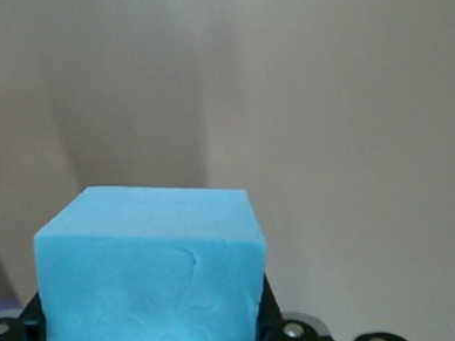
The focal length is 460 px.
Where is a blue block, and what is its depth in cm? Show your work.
Pixel: (151, 272)
Opposite edges: (41, 297), (259, 297)
Size in the image = 259 - 41 = 218 px
Physical size ≈ 5.9 cm
Distance = focal length × physical size / size in the image = 460 × 5.9 / 218 = 12.4 cm
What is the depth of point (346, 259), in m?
0.239
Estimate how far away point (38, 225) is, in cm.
23.8
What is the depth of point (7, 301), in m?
0.241
